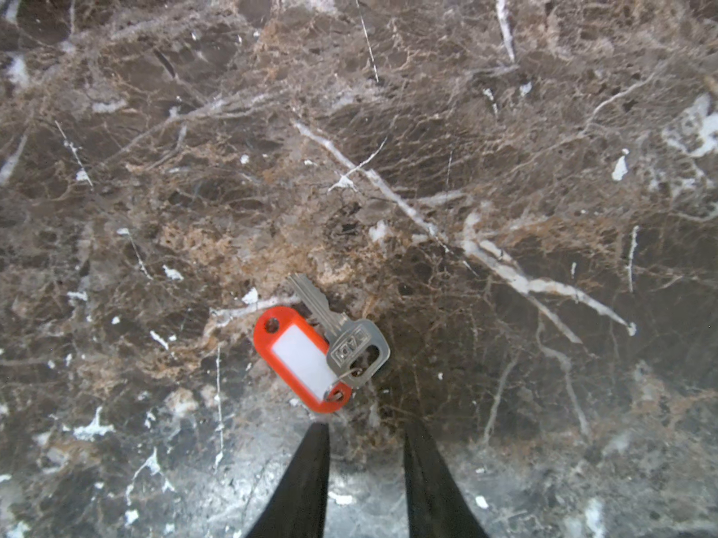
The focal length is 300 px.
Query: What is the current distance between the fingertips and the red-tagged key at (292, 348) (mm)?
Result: My estimate: 49 mm.
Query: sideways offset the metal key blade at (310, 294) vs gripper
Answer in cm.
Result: Looks like 2.6 cm to the left.
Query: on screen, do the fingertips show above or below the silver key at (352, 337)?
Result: The fingertips appear below the silver key at (352, 337) in the image.
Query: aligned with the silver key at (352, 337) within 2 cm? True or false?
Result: True.
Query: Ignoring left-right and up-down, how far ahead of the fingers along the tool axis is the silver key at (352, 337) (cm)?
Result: Looks like 4.0 cm.
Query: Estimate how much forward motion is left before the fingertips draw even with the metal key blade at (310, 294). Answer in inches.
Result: Still 1.9 in.
